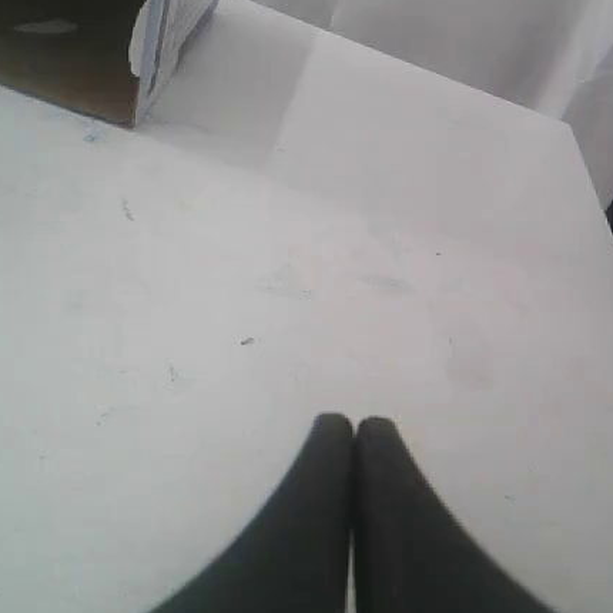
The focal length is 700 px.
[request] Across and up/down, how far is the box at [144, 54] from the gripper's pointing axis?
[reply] Left 11.6 cm; up 5.3 cm
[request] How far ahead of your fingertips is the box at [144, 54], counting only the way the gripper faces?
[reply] 32.5 cm
